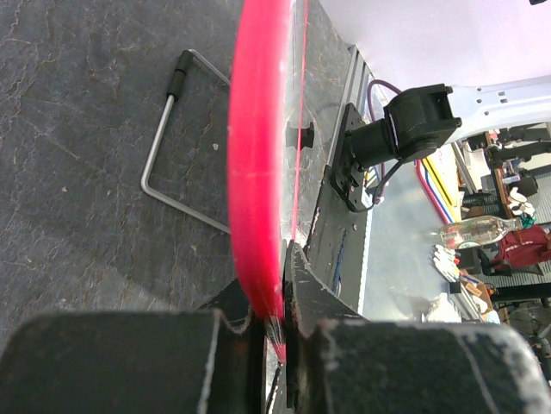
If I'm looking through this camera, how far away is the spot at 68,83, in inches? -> Around 8.5 in.
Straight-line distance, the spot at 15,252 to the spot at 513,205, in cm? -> Just about 361.8 cm.
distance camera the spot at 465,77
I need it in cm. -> Estimated at 71.6 cm.
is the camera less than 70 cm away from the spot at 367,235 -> Yep.
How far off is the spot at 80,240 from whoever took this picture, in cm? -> Roughly 19.9 cm from the viewpoint.
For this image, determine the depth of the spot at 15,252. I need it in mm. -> Roughly 173 mm from the viewpoint.
